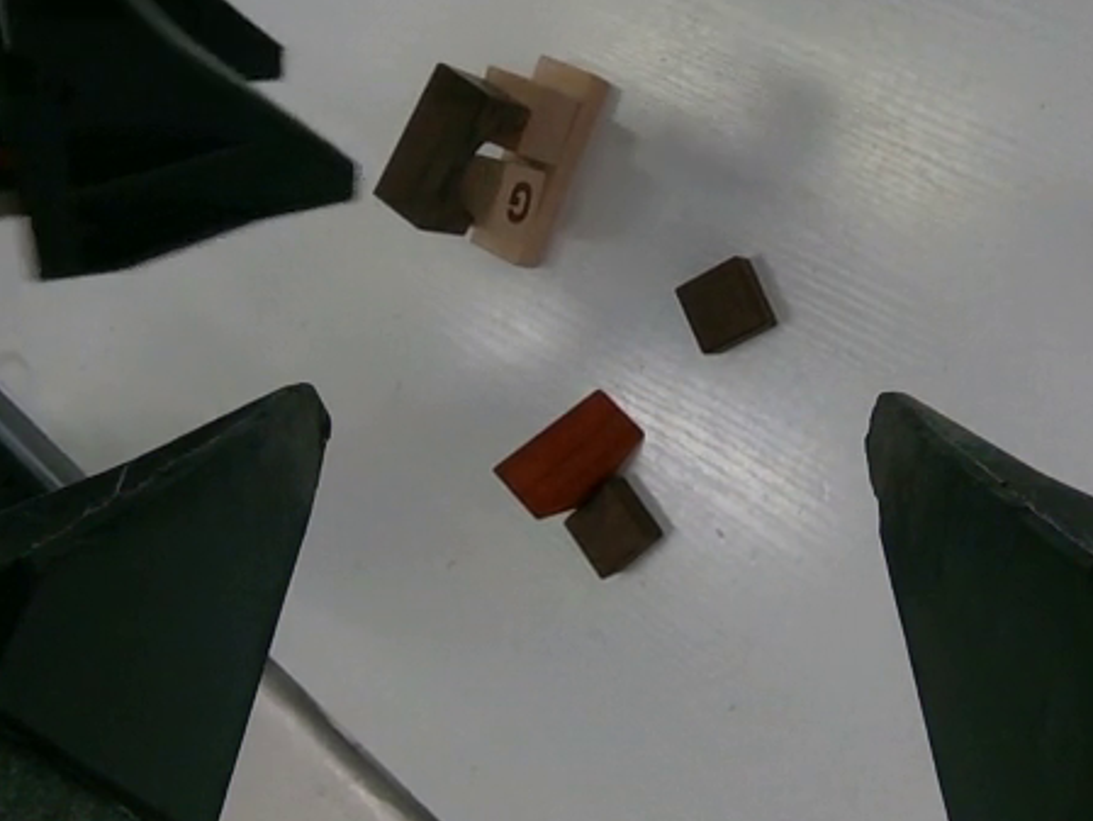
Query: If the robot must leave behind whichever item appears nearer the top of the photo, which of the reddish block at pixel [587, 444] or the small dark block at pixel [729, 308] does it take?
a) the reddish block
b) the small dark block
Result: a
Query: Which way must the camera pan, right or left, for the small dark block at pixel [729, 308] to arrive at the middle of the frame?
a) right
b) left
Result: a
